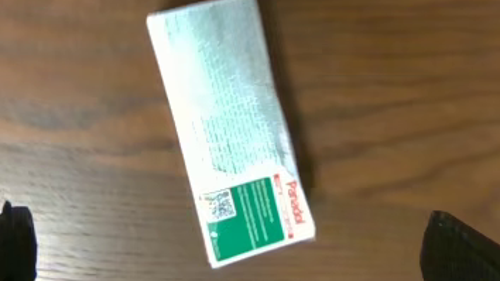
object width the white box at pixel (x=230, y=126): 5 cm.
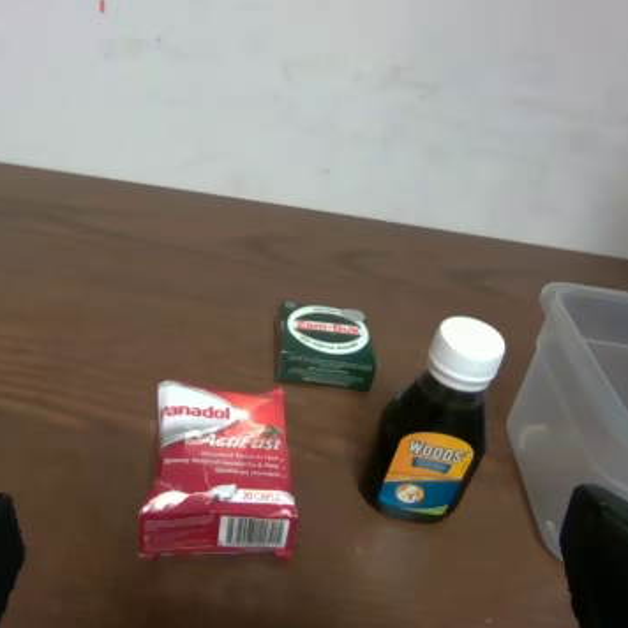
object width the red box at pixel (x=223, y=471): 6 cm.
